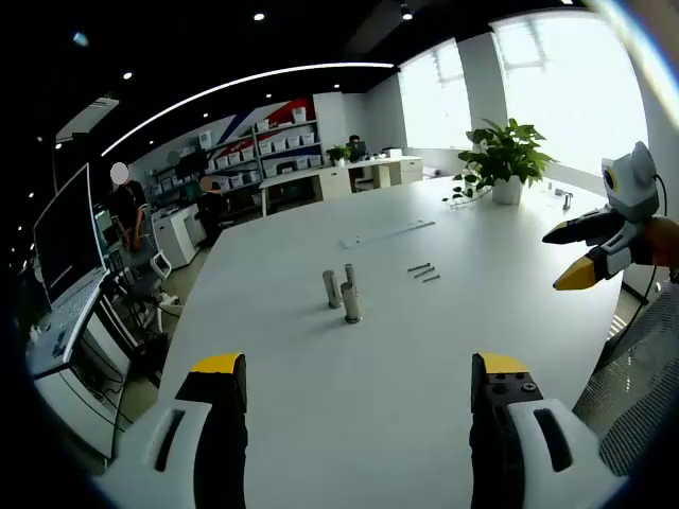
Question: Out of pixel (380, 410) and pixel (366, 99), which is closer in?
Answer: pixel (380, 410)

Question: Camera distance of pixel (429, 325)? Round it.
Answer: approx. 31 cm

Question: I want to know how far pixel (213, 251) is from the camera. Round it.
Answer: approx. 74 cm

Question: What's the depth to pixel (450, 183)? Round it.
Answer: approx. 115 cm

